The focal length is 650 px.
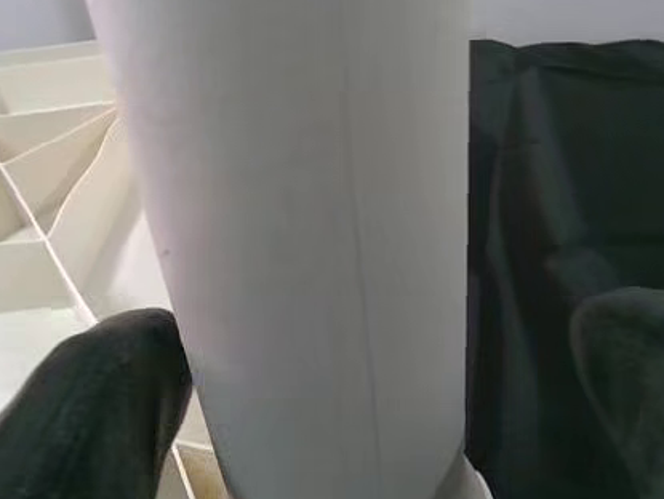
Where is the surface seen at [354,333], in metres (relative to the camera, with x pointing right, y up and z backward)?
(0.002, -0.009, -0.071)

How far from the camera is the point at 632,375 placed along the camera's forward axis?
8.1 cm

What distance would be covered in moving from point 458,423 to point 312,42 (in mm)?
54

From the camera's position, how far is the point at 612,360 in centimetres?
8.4

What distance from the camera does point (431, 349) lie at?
0.076 meters

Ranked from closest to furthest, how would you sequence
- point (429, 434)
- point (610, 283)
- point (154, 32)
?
1. point (154, 32)
2. point (429, 434)
3. point (610, 283)

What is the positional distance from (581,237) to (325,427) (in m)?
0.318

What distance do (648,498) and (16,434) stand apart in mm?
74

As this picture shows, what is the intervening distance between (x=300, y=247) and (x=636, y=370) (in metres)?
0.047

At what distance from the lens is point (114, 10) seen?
61mm

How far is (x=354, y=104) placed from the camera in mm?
60

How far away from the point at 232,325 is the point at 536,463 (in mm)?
185

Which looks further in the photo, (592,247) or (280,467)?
(592,247)

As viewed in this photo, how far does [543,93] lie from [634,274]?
283 millimetres

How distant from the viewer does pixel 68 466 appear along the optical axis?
0.199ft

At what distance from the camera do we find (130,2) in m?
0.059

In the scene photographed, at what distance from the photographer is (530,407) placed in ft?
0.819

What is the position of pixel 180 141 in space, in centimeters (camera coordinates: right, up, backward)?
(-1.5, 1.1, -6.3)

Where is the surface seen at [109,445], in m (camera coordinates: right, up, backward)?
(-0.024, -0.021, -0.068)

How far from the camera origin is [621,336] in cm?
8.4

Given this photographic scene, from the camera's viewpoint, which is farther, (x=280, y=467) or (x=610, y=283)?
(x=610, y=283)

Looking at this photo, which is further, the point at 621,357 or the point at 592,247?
the point at 592,247

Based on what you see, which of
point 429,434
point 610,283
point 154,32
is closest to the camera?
point 154,32
